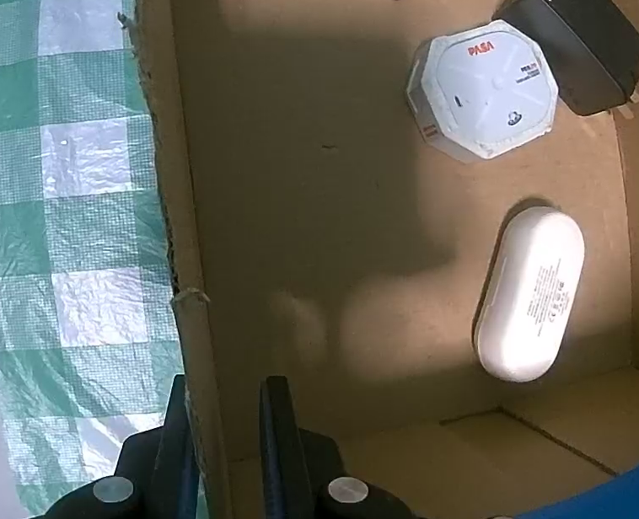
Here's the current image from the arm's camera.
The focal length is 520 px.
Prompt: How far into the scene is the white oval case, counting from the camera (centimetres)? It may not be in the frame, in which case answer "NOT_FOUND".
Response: 19.8 centimetres.

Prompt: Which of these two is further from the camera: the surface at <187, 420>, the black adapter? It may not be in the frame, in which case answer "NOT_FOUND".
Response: The black adapter.

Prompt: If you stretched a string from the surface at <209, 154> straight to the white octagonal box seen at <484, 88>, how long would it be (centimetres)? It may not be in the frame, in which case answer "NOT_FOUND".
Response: 11.5 centimetres.

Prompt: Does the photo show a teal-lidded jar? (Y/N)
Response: N.

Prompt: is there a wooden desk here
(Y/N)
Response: N.

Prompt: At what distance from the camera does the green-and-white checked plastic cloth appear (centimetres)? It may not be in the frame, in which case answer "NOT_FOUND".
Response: 18.1 centimetres.

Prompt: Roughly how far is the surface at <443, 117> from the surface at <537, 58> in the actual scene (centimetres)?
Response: 5.9 centimetres.

